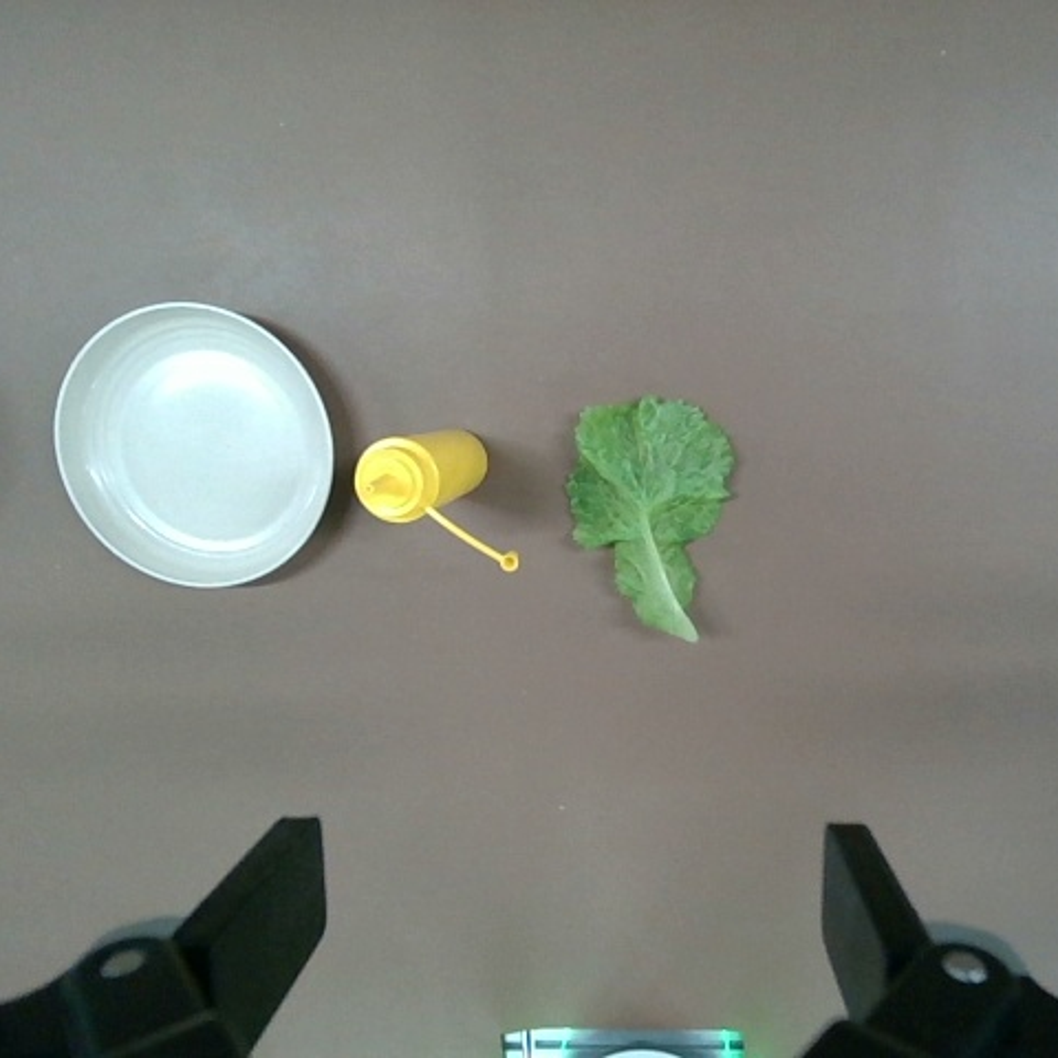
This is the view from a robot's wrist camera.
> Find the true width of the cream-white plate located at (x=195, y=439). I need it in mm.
197 mm.
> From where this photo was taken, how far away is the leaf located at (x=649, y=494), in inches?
23.1 in.
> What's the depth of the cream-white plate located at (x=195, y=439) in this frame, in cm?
61.2 cm.
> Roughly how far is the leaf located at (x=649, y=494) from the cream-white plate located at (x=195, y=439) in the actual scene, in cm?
33.1 cm.
